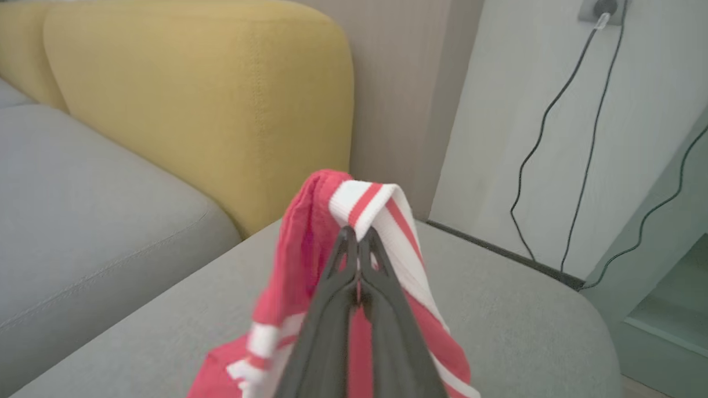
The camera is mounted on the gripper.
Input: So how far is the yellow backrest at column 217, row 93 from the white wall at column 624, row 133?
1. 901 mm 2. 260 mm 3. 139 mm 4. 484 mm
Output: 1.
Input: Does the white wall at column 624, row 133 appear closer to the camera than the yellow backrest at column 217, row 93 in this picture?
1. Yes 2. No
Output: 2.
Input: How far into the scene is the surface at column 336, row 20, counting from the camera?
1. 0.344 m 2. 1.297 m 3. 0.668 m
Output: 3.
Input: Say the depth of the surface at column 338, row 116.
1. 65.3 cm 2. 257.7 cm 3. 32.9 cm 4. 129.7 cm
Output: 1.
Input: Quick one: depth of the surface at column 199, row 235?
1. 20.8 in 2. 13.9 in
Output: 1.
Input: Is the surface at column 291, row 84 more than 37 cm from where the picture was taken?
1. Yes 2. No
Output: 1.
